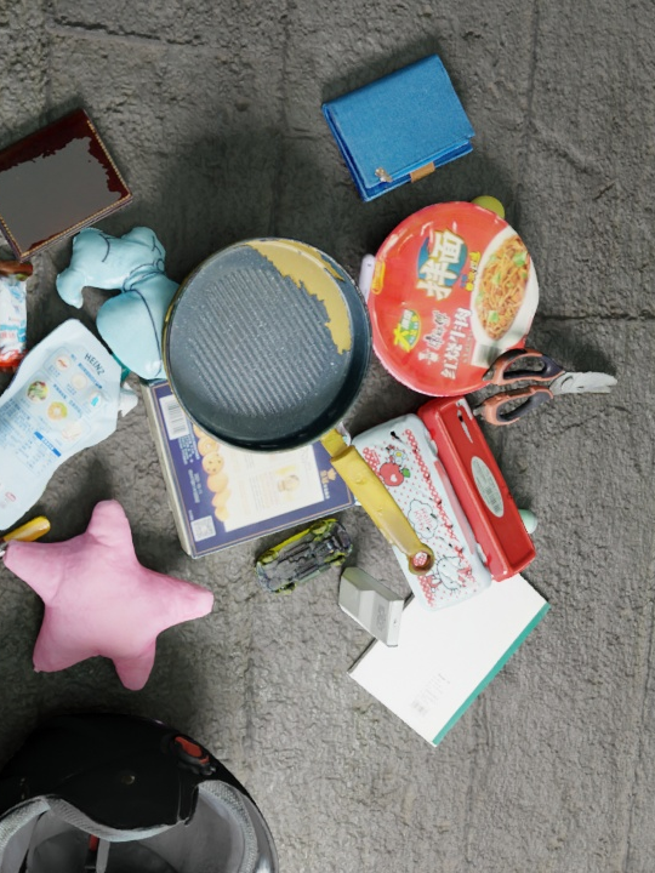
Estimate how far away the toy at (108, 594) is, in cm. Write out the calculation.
Edge pixels: (8, 545), (147, 681)
Real size across the line of sight: about 18.5 cm
Size in pixels = sqrt((147 - 8)^2 + (681 - 545)^2) = 194 px
Focal length: about 1110 px
Distance from the camera = focal length * real size / size in pixels = 1110 * 18.5 / 194 = 105.9 cm
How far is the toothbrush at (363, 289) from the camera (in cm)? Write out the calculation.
Edge pixels: (369, 254), (343, 442)
Real size across the line of sight: about 18.3 cm
Size in pixels = sqrt((369 - 343)^2 + (442 - 254)^2) = 190 px
Distance from the camera = focal length * real size / size in pixels = 1110 * 18.3 / 190 = 106.9 cm
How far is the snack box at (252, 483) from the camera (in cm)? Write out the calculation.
Edge pixels: (157, 380), (213, 553)
Real size across the line of sight: about 17.9 cm
Size in pixels = sqrt((213 - 157)^2 + (553 - 380)^2) = 182 px
Distance from the camera = focal length * real size / size in pixels = 1110 * 17.9 / 182 = 109.2 cm
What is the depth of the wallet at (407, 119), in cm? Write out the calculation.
Edge pixels: (342, 155), (460, 101)
Real size across the line of sight: about 12.9 cm
Size in pixels = sqrt((460 - 342)^2 + (155 - 101)^2) = 130 px
Distance from the camera = focal length * real size / size in pixels = 1110 * 12.9 / 130 = 110.1 cm
